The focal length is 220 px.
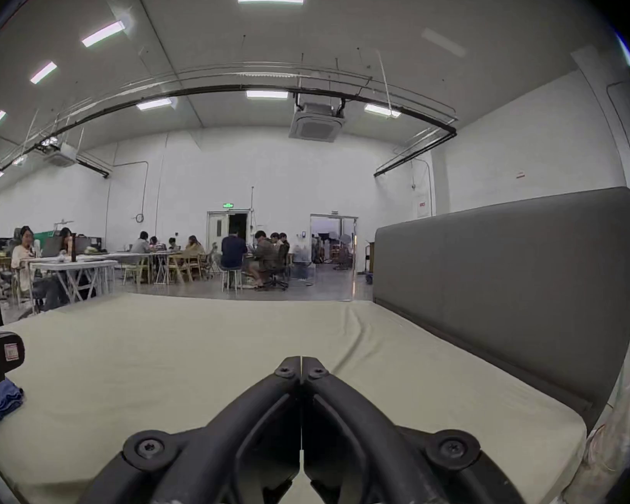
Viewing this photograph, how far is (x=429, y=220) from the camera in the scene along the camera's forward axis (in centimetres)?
92.5

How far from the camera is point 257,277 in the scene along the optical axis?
443.7 centimetres

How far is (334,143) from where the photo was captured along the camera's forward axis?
7.62 meters

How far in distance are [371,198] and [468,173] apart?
3.74 m

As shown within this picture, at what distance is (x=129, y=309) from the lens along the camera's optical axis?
2.999 feet

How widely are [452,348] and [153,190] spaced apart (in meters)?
8.74

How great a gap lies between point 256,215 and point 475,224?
7.01 metres

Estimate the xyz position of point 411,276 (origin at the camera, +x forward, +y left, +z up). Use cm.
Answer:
(105.0, -49.4, -12.0)

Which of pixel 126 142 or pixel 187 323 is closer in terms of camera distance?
pixel 187 323

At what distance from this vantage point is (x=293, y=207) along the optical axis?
7.37m

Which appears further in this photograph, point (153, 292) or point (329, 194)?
point (329, 194)

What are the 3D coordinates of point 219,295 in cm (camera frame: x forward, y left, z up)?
(366.8, 172.3, -78.0)

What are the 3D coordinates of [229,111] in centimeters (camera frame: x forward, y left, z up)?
(586.7, 271.3, 466.2)

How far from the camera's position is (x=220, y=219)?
268.82 inches

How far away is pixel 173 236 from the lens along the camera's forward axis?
6.44 meters

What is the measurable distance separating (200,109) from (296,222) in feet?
16.72

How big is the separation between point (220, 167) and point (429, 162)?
7578 mm

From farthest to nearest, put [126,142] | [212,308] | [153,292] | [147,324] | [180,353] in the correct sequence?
[126,142] → [153,292] → [212,308] → [147,324] → [180,353]

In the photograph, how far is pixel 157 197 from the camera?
6251mm

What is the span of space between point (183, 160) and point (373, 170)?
23.156 ft

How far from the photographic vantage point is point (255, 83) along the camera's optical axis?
14.871 feet

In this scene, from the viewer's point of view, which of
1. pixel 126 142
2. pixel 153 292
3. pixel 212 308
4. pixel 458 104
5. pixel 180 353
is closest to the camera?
pixel 180 353

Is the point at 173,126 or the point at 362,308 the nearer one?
the point at 362,308
